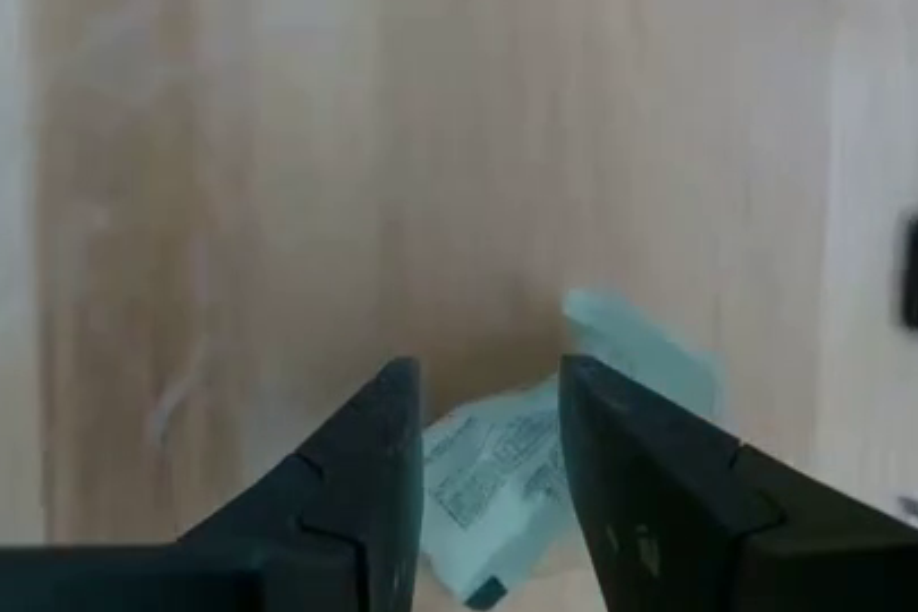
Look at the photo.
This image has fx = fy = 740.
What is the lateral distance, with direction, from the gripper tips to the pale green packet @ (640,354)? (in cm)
right 2.8

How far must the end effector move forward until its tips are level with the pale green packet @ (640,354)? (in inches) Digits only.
0.7

